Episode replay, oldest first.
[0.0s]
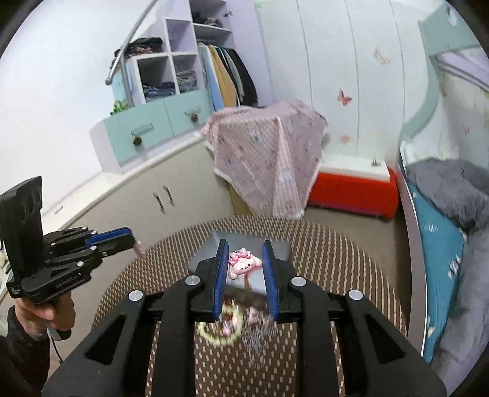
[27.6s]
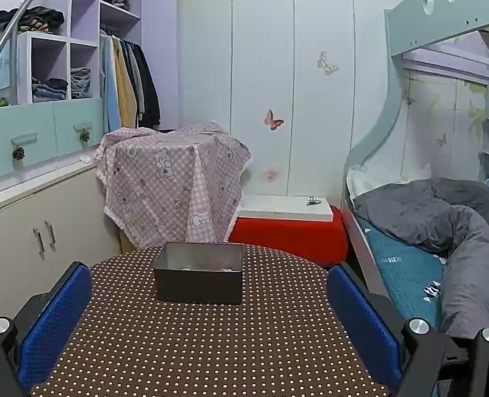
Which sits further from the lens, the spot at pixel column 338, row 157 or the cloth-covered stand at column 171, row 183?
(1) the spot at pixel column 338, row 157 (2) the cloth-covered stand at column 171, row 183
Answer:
1
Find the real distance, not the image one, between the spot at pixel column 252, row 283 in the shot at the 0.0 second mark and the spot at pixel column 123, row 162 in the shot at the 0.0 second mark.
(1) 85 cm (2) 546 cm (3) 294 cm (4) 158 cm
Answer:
1
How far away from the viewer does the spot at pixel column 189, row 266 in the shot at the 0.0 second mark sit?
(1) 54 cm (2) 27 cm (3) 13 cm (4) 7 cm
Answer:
2
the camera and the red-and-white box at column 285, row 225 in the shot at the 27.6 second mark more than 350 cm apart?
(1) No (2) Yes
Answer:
1
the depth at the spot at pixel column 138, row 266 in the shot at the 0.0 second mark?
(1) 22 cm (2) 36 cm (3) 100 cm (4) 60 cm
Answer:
2
